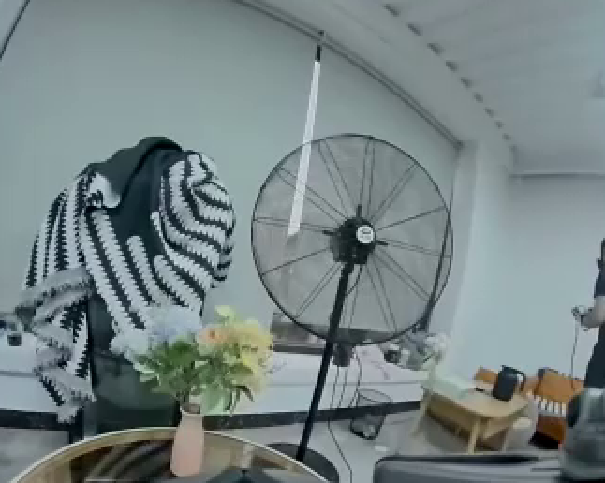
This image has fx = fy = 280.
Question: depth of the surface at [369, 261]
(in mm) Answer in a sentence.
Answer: In camera coordinates, the surface at [369, 261] has a depth of 1145 mm.

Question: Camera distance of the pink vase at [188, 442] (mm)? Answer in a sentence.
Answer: Measured from the camera, the pink vase at [188, 442] is 362 mm away.

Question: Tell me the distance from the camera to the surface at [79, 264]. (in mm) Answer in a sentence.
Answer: The surface at [79, 264] appears at a camera distance of 573 mm.

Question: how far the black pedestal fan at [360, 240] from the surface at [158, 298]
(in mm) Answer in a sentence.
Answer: From the black pedestal fan at [360, 240] to the surface at [158, 298] it is 716 mm.

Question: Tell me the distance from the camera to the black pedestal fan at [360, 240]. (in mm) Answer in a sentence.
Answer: From the viewpoint of this photo, the black pedestal fan at [360, 240] is 1059 mm away.

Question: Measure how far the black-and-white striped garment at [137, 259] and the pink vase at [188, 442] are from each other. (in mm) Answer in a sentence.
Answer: The 3D distance between the black-and-white striped garment at [137, 259] and the pink vase at [188, 442] comes to 511 mm.

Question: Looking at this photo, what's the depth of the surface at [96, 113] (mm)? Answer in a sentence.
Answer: From the viewpoint of this photo, the surface at [96, 113] is 1150 mm away.

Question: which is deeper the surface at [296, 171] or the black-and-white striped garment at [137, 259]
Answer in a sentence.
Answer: Between the black-and-white striped garment at [137, 259] and the surface at [296, 171], the one that lies farther from the camera is the surface at [296, 171].

